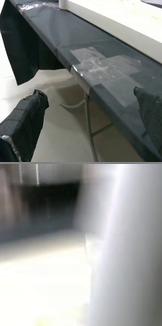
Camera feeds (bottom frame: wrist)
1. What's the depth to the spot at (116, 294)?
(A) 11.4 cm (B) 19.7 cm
A
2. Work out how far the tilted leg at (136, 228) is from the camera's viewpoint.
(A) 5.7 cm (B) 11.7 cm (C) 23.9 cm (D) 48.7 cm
B
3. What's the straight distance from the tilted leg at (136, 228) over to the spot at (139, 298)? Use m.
0.024 m
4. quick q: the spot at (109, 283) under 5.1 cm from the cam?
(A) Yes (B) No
B
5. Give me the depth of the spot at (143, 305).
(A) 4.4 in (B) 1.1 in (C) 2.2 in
A
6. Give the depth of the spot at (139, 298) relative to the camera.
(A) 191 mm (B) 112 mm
B
